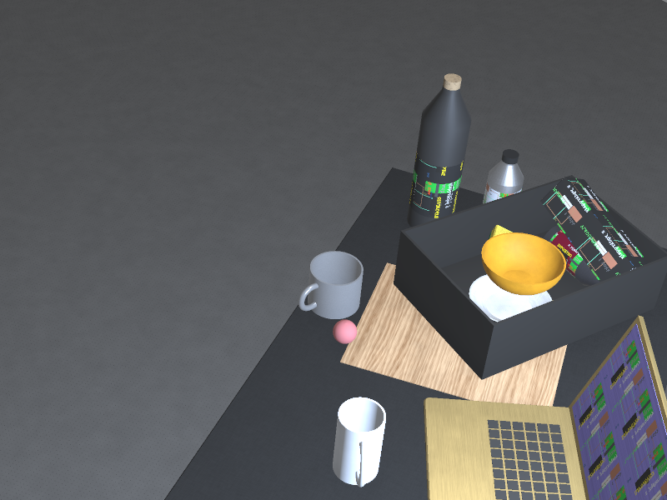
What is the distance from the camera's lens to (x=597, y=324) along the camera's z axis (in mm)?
1807

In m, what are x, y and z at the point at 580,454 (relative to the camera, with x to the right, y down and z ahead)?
(0.367, 0.304, 1.586)

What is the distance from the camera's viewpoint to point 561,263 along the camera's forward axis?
5.826ft

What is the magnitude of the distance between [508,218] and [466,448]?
0.511 meters

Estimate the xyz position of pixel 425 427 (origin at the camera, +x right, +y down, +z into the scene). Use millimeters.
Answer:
(139, 269, 1617)

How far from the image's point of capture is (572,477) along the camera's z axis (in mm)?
1562

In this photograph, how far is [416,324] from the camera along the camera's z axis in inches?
71.10

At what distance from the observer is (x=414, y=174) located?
6.411ft

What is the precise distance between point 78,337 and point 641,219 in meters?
1.876

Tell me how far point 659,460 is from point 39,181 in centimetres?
259.3

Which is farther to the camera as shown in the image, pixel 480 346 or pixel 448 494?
pixel 480 346

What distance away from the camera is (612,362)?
1576 millimetres

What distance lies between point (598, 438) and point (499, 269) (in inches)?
14.58

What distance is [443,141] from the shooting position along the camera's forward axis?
1.867 meters

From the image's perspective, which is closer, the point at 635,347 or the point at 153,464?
the point at 635,347

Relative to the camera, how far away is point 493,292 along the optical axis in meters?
1.848

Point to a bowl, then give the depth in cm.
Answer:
(523, 263), 182.4 cm

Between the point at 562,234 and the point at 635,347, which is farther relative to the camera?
the point at 562,234
